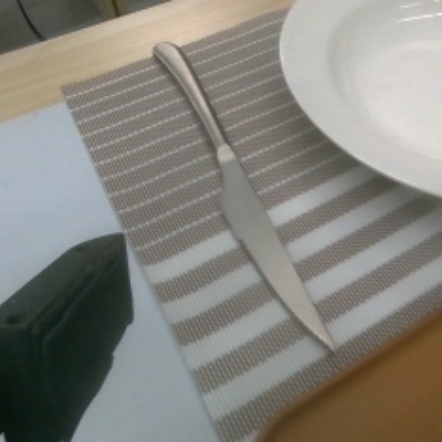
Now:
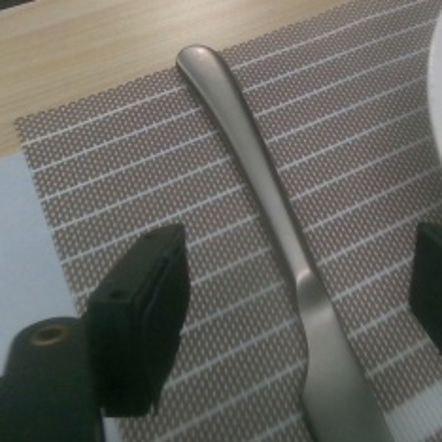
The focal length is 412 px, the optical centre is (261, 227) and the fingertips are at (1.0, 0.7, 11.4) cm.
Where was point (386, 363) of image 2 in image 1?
[269, 188]
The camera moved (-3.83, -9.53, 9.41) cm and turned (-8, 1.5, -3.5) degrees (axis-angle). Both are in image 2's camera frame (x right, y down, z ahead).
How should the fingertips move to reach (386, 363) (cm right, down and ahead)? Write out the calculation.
In image 1: (269, 188)
Lens distortion: small
With the camera's turn undone = (269, 188) rotated by (8, -1.5, 3.5) degrees = (262, 129)
Parallax in y = 129 - 363 = -234 px
Pixels from centre = 129 - 227 = -98 px
Depth = (focal length * move down - pixels from centre * move ahead) / parallax = (412 * (-9.53) - (-98) * 9.41) / (-234) = (-3926.36 - (-922.18)) / (-234) = -3004.18 / (-234) = 12.8 cm
Right of the camera = (x - centre x) * depth / focal length = (386 - 261) * 12.8 / 412 = 3.9 cm
Down from the camera = (y - centre y) * depth / focal length = (363 - 227) * 12.8 / 412 = 4.2 cm
From the fingertips = (right, down, depth) - fingertips = (3.9, 4.2, 12.8) - (1.0, 0.7, 11.4) = (2.9, 3.5, 1.4) cm
If I closed now, would that point be between the fingertips? no
